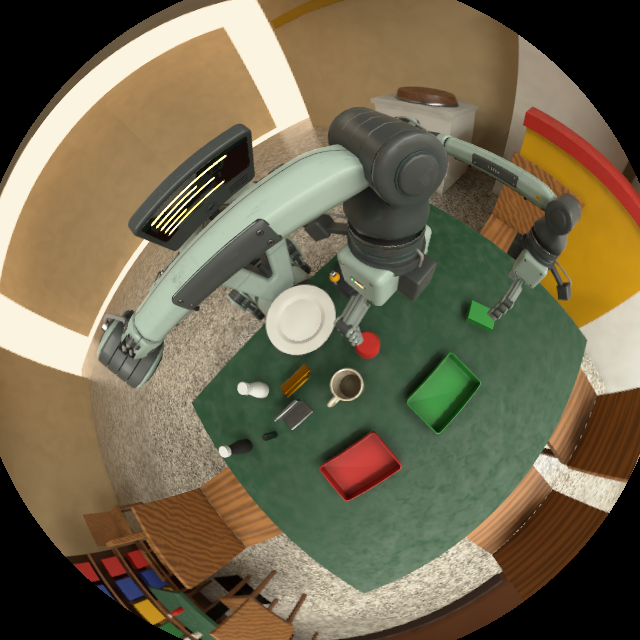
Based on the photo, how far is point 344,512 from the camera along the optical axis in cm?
41.7

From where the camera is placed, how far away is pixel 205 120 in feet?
7.99

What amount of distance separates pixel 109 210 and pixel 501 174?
5.40 m

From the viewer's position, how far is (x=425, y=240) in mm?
154

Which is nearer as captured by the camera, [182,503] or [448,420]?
[448,420]

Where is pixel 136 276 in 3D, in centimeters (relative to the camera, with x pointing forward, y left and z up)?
(277.3, 339.6, 80.5)

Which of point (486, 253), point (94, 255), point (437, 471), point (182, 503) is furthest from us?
point (94, 255)

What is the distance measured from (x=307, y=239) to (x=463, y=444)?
1.81m

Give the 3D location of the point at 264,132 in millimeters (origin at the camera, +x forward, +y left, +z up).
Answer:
(3477, 1330, 4493)

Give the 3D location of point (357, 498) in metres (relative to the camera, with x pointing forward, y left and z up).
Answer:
(0.427, -0.104, -0.495)

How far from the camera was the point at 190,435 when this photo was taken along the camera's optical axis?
143.8 cm

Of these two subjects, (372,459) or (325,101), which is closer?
(372,459)

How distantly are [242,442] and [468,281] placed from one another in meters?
0.86

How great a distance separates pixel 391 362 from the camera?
1.775 feet

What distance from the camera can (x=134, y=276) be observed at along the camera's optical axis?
110.86 inches

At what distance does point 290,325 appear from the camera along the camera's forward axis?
656 mm

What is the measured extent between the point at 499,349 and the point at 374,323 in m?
0.40

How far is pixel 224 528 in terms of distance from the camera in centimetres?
66.0

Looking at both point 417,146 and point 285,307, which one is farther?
point 285,307

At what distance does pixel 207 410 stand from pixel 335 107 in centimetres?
419.9

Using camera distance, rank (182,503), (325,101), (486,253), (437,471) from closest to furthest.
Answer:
(437,471), (486,253), (182,503), (325,101)

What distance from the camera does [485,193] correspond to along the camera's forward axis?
1463 mm

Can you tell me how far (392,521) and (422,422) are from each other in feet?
1.05
